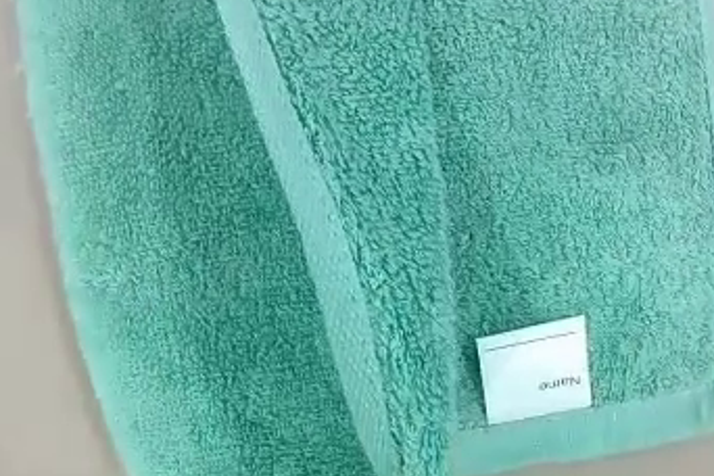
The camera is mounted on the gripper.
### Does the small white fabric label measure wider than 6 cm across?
nope

